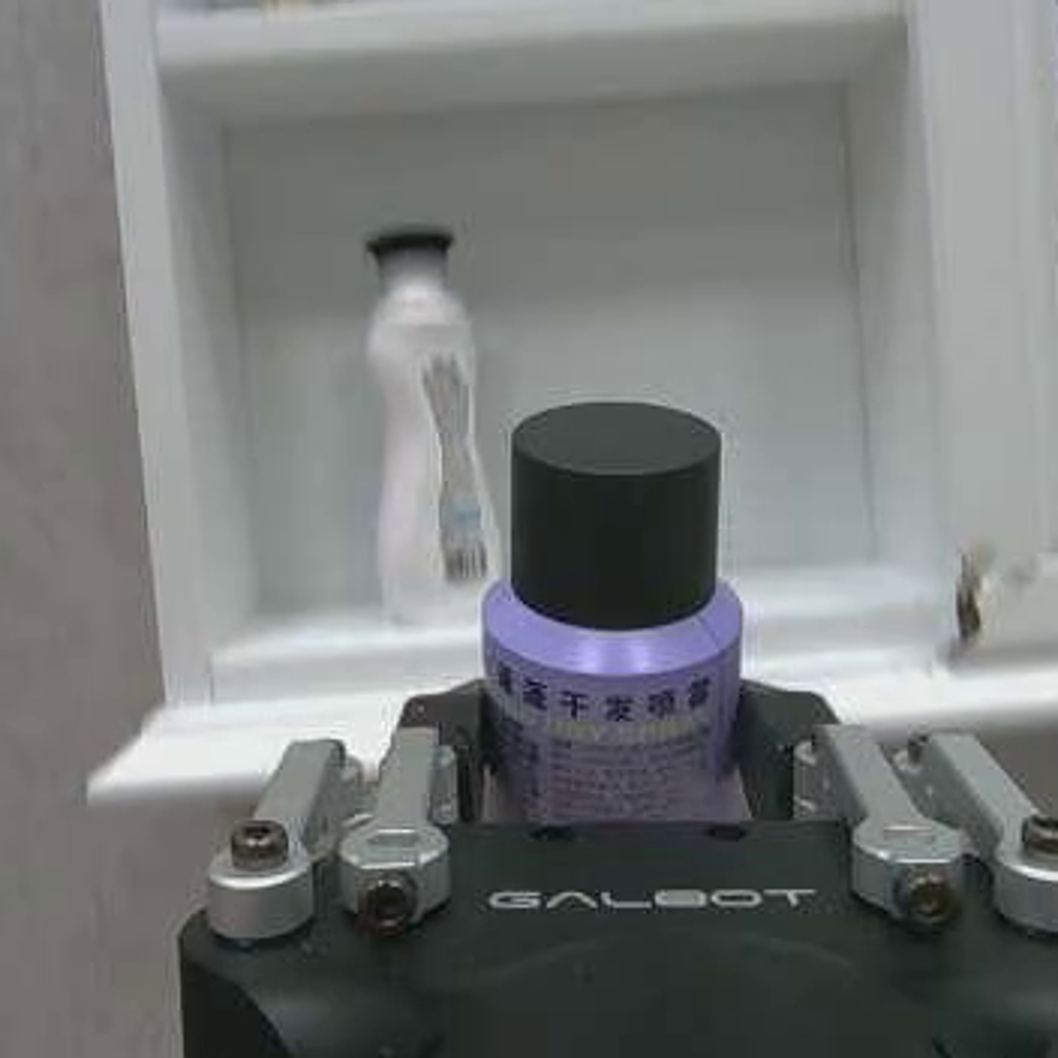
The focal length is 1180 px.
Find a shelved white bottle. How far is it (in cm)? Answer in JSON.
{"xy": [422, 431], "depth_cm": 42.8}
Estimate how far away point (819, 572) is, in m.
0.496
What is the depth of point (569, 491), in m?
0.185
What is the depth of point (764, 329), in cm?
50.8
